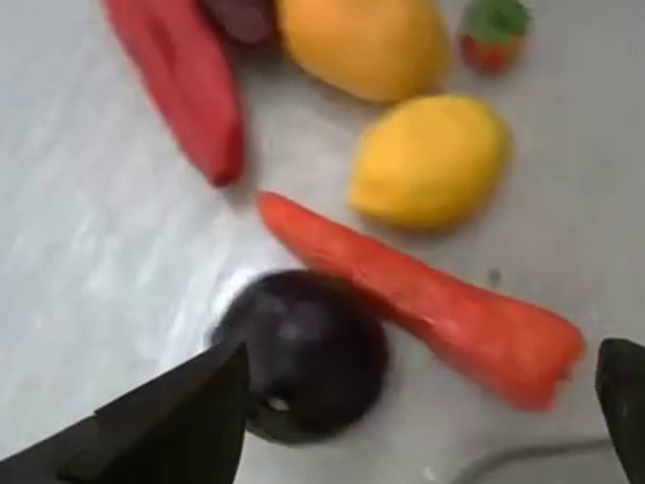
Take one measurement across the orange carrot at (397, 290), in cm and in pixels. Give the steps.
Physical size ≈ 14.5 cm
Opposite edges: (266, 225), (567, 375)
Apparent size = √((567 - 266)² + (375 - 225)²) = 336 px
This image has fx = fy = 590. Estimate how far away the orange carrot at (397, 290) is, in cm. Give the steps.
Distance from the camera = focal length · physical size / apparent size = 590 · 14.5 / 336 = 25.5 cm
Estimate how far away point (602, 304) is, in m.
0.276
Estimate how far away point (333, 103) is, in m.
0.288
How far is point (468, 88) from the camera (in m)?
0.292
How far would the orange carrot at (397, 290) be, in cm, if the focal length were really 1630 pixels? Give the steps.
Distance from the camera = focal length · physical size / apparent size = 1630 · 14.5 / 336 = 70.3 cm
